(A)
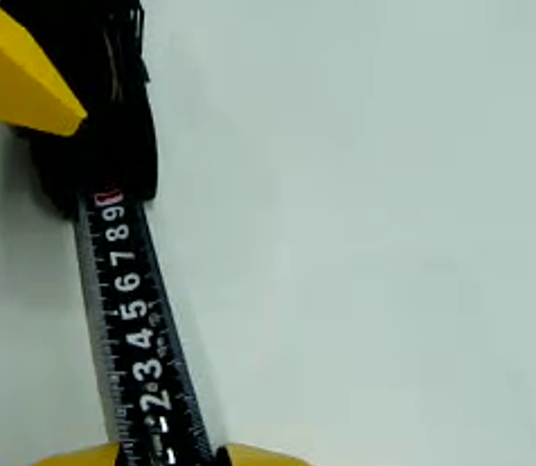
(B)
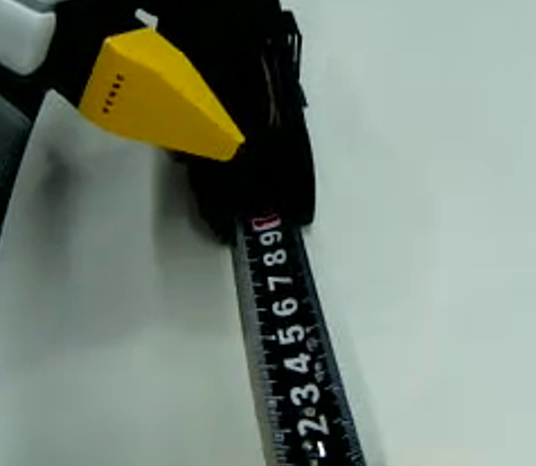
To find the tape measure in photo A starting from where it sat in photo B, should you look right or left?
left
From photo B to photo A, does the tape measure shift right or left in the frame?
left
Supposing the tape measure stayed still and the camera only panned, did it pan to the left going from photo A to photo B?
yes
